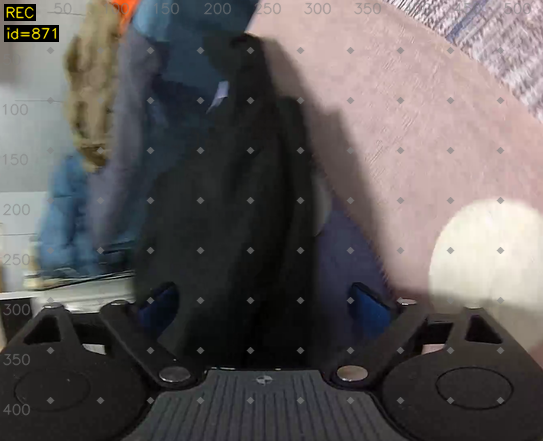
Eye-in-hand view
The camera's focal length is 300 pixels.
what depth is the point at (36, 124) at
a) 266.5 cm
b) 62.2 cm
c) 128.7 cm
c
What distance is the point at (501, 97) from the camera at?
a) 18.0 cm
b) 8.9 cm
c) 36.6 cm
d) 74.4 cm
b
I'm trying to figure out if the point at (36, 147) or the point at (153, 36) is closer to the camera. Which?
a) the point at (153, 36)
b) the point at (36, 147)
a
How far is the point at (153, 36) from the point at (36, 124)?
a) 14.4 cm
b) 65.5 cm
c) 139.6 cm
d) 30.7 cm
c
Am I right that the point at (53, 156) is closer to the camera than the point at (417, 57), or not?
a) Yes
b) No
b
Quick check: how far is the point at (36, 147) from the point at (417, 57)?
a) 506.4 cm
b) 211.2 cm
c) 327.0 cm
b
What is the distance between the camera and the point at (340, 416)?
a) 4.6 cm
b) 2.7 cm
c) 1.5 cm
a
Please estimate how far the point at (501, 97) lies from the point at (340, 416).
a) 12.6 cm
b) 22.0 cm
a
